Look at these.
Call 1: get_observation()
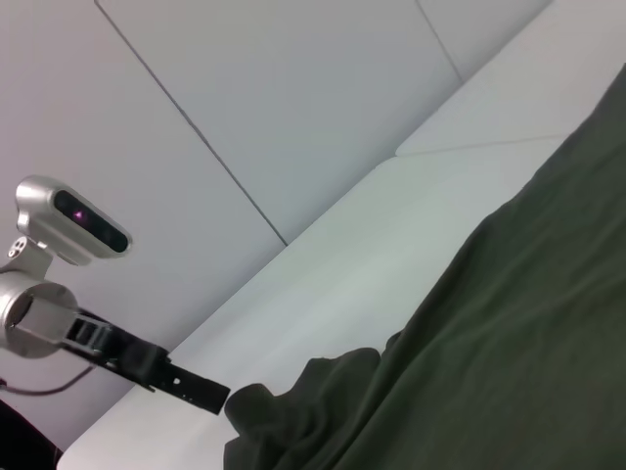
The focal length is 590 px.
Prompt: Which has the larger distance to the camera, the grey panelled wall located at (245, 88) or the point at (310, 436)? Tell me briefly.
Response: The grey panelled wall located at (245, 88) is the more distant one.

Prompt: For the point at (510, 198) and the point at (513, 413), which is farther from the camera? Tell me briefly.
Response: Probably the point at (510, 198).

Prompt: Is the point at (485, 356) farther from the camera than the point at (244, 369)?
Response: no

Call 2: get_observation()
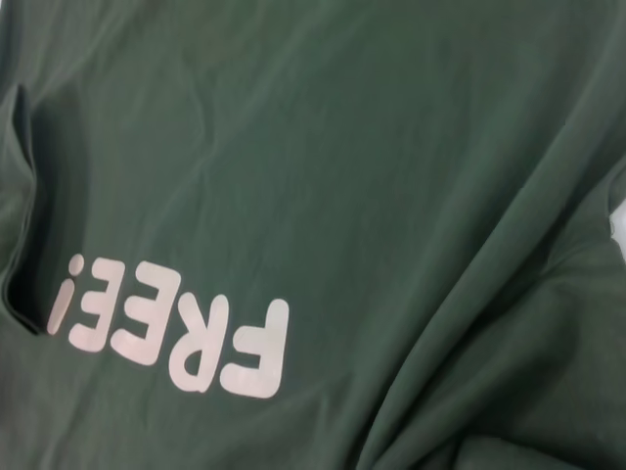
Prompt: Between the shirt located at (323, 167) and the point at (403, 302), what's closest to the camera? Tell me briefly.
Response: I'd say the point at (403, 302).

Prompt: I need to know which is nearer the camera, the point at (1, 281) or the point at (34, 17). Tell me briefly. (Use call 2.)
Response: That would be the point at (1, 281).

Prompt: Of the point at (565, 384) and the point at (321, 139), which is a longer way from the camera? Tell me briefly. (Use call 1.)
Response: The point at (321, 139) is more distant.

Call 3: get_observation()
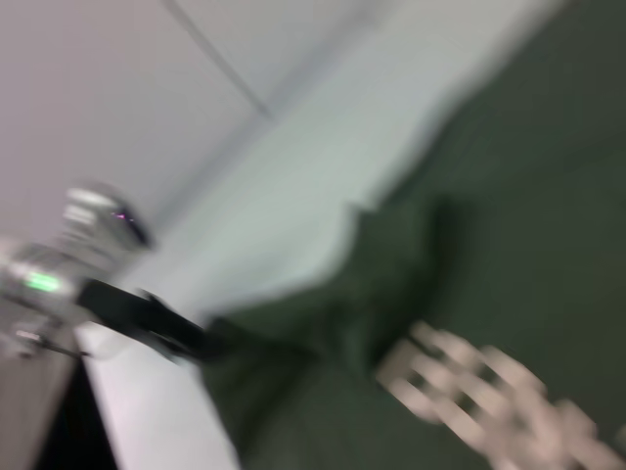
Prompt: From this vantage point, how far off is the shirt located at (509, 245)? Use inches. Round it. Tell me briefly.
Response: 15 in, roughly.

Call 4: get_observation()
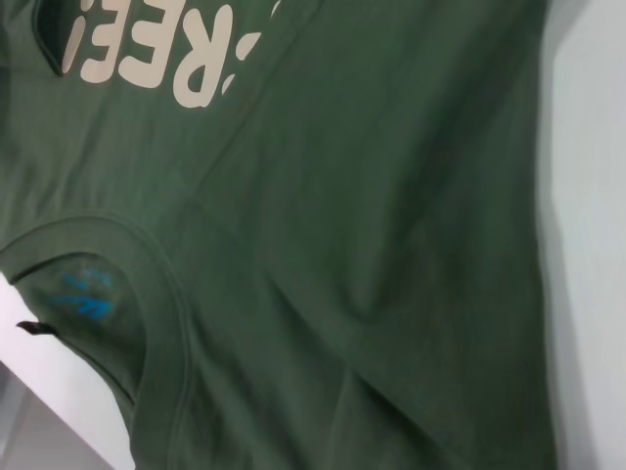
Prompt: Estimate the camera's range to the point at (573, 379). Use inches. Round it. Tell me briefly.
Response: It's about 8 in away.

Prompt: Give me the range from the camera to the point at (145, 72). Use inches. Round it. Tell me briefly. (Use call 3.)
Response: 32 in or so.

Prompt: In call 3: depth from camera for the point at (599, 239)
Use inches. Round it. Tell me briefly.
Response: Approximately 14 in.

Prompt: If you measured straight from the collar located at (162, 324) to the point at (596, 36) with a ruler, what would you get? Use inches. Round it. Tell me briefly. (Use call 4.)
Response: Close to 9 in.

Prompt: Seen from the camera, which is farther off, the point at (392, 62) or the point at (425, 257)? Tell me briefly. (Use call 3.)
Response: The point at (392, 62) is further.

